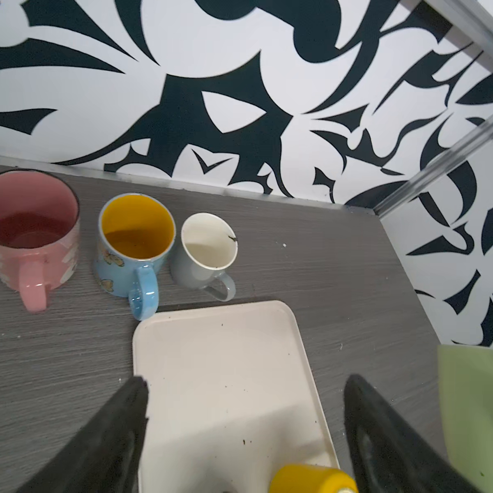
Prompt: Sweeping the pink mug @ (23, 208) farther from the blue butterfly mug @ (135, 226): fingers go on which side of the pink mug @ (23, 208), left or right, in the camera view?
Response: right

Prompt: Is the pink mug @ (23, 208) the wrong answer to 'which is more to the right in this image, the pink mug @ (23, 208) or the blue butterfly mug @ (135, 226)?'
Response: yes

